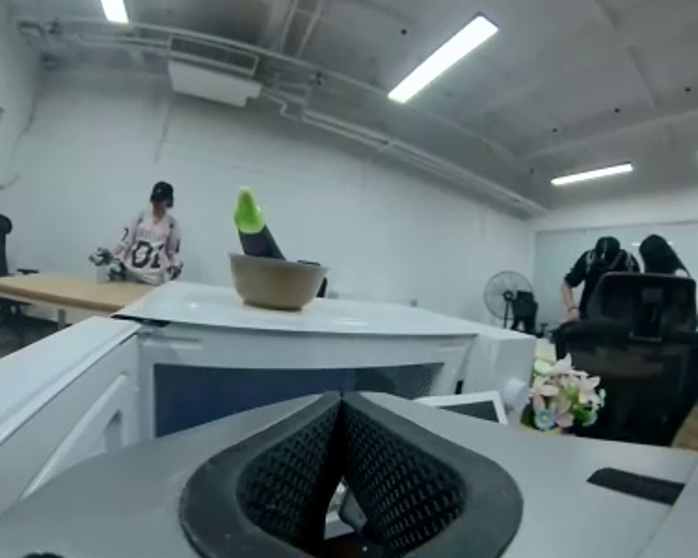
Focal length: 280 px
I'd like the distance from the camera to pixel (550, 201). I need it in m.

5.001 m

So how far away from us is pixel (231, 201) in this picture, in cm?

319.8 cm

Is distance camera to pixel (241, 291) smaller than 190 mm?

no

